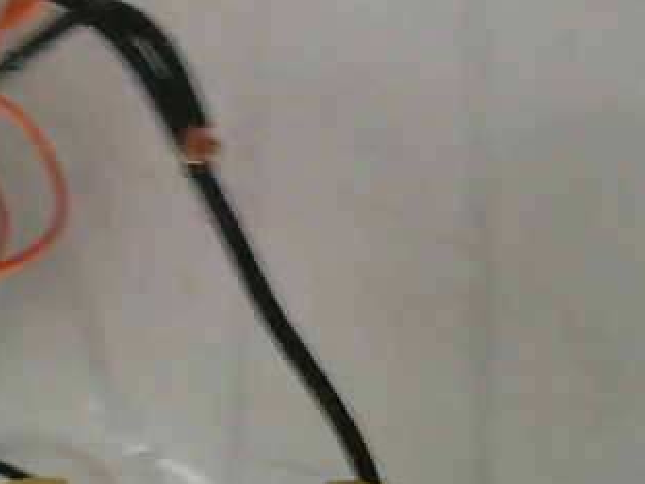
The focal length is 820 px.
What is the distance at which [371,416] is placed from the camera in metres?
0.141

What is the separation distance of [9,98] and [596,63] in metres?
0.106

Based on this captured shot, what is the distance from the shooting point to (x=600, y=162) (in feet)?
0.424

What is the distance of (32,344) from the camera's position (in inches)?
6.20

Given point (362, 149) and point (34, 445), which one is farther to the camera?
point (34, 445)

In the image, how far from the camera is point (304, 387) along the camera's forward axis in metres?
0.142

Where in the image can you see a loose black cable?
(269, 309)

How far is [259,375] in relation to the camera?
14.6 cm

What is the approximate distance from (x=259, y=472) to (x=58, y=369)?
45mm

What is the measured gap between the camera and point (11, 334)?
15.9 cm

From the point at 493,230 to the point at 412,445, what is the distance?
1.49 inches

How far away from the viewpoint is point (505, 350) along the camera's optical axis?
0.135 m

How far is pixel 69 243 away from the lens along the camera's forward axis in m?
0.153

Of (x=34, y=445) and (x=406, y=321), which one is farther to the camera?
(x=34, y=445)

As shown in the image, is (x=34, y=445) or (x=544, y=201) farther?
(x=34, y=445)

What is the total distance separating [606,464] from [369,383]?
0.122 feet

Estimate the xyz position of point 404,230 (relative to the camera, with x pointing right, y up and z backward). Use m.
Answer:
(0.013, 0.002, -0.137)

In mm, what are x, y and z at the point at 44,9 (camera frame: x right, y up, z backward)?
(-53, 45, -149)
